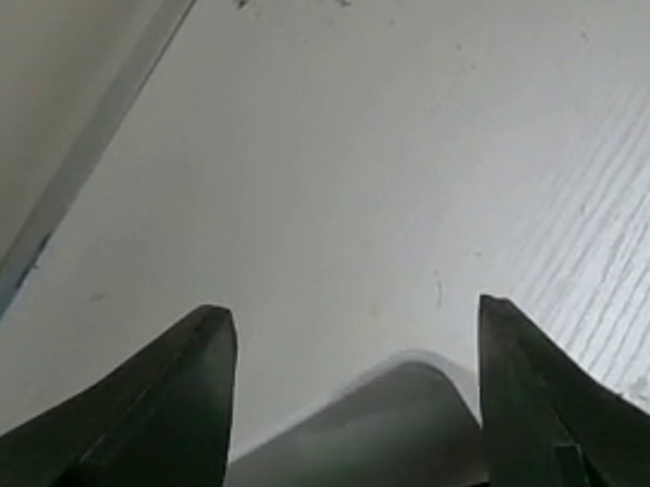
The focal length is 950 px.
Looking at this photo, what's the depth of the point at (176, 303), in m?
0.368 m
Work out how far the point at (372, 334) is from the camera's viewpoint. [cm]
33.2 cm
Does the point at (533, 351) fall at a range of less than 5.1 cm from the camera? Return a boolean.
false
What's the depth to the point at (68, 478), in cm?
8.4 cm
